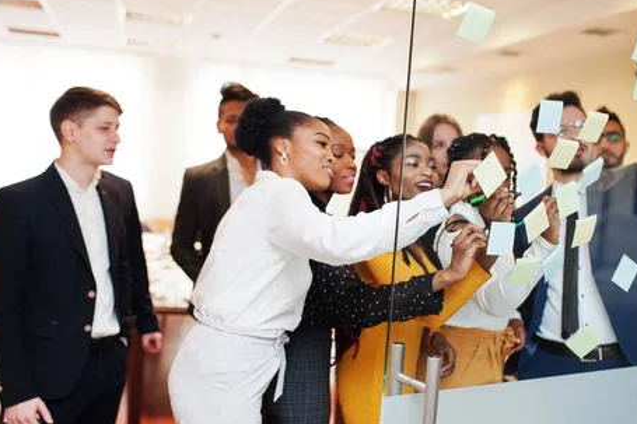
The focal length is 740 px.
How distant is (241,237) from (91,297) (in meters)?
0.64

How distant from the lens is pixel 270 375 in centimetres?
194

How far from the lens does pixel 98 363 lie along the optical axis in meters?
2.30

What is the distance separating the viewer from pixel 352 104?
9.06ft

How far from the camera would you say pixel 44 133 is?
2406 millimetres

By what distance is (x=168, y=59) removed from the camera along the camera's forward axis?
9.83 feet

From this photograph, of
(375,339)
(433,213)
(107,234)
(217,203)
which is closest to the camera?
(433,213)

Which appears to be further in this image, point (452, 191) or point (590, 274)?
point (590, 274)

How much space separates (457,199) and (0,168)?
4.78ft

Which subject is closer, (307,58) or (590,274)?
(590,274)

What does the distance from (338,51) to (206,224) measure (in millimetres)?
921

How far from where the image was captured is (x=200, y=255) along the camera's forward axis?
296 centimetres

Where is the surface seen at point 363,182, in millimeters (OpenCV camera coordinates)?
(122, -80, 2007)

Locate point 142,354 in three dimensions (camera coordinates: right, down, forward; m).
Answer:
(-0.89, 0.72, 3.71)

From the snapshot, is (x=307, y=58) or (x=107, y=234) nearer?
(x=107, y=234)

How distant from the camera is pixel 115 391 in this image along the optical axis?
2.41m

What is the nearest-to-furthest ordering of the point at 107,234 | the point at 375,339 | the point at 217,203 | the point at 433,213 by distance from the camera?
the point at 433,213, the point at 375,339, the point at 107,234, the point at 217,203

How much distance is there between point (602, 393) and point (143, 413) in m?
2.51

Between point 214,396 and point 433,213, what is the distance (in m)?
0.73

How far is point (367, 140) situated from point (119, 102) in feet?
3.43

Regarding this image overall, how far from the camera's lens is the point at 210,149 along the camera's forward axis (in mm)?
3000

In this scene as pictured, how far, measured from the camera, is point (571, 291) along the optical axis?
6.66ft

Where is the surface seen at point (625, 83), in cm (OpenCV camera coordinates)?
(84, -35, 203)
